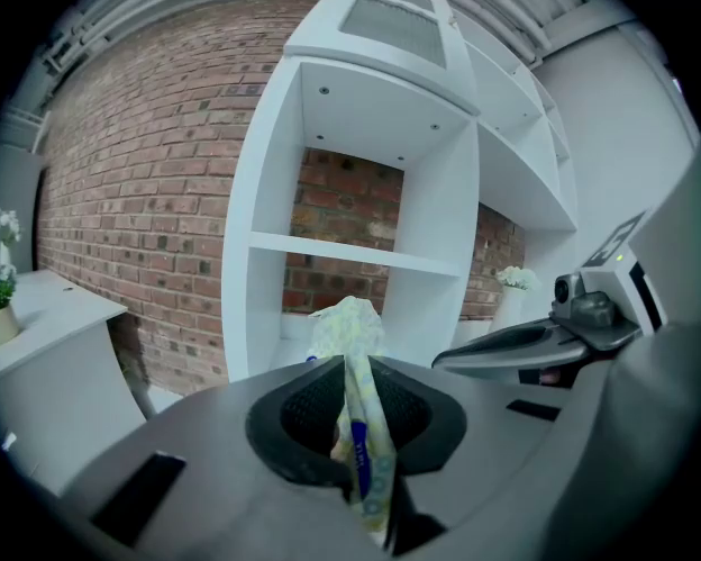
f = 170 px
Question: I'd like to know which is nearer the camera: pixel (416,291) or pixel (256,196).
Answer: pixel (256,196)

Question: Nearer to camera: pixel (449,329), or pixel (347,227)?
Answer: pixel (449,329)

Question: Calculate the distance from pixel (347,227) to pixel (416,291). Measure in meters. Just the number.
Answer: 0.279

Question: Out of pixel (378,217) and pixel (326,251), which one is the farther away?
Answer: pixel (378,217)

Question: Need depth of pixel (442,214) from the camera. Measure in meters. Just the number.
Answer: 0.249

Question: I'd like to know the distance between pixel (256,196) and pixel (449,329). Measure in meters. Just the number.
Answer: 0.292

